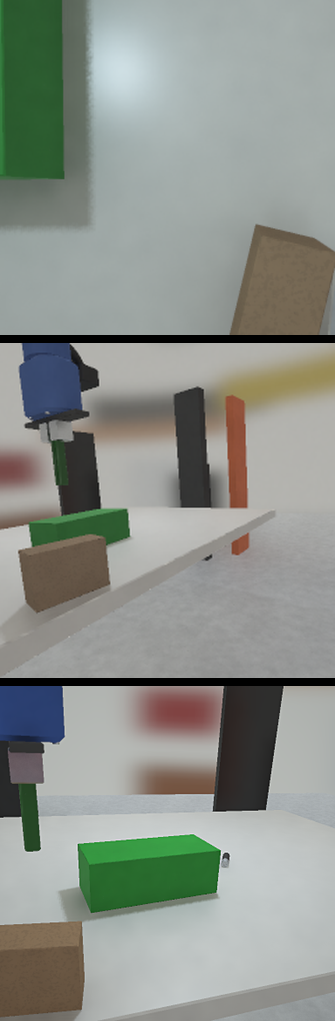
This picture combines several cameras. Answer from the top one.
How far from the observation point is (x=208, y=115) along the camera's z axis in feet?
0.930

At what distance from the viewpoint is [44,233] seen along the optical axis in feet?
0.979

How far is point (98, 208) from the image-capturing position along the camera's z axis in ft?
0.961

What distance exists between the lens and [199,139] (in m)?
0.283

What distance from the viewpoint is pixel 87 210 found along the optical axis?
29.4 centimetres
